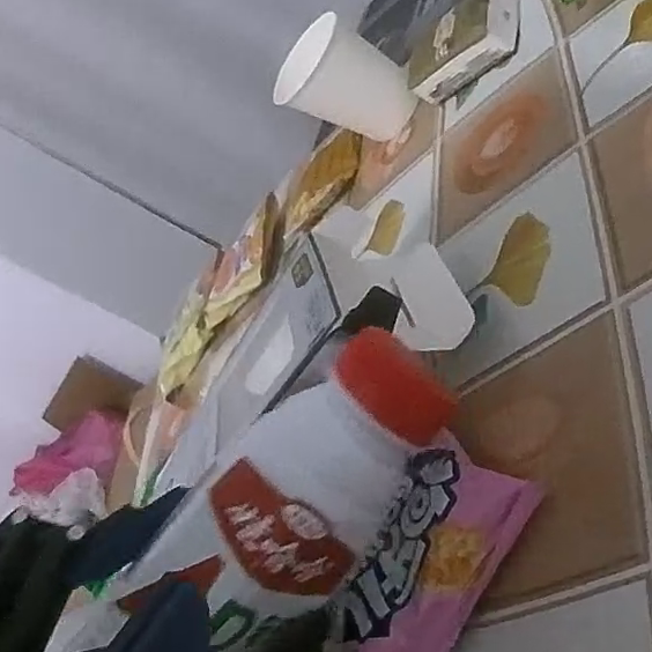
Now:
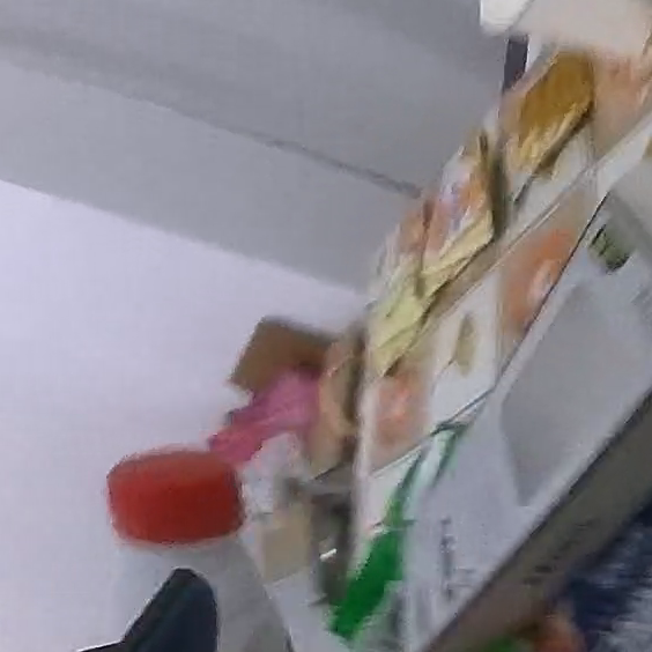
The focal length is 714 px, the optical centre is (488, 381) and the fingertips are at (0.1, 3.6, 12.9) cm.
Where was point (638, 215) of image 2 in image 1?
[319, 243]
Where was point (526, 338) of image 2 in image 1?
[245, 344]
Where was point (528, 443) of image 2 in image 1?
[227, 415]
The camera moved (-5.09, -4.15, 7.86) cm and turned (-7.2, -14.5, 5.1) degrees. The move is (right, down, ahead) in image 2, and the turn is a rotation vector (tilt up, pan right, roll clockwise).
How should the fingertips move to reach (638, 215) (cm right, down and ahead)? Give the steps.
Same point in image 1: (319, 243)
Lens distortion: too large to triangulate
Depth ≈ 23.7 cm
Right of the camera ≈ 5.1 cm
Down from the camera ≈ -5.7 cm
From the fingertips = (right, down, depth) - fingertips = (5.1, -5.7, 23.7) - (0.1, 3.6, 12.9) = (5.0, -9.3, 10.8) cm
Is that point where the fingertips would close? no
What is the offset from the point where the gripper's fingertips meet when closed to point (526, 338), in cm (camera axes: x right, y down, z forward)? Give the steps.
Same point in image 1: (245, 344)
Lens distortion: too large to triangulate
Depth ≈ 27.6 cm
Right of the camera = (x - centre x) * depth / focal length = (526 - 488) * 27.6 / 714 = 1.5 cm
Down from the camera = (y - centre y) * depth / focal length = (338 - 381) * 27.6 / 714 = -1.7 cm
From the fingertips = (right, down, depth) - fingertips = (1.5, -1.7, 27.6) - (0.1, 3.6, 12.9) = (1.4, -5.3, 14.7) cm
Is that point where the fingertips would close? no
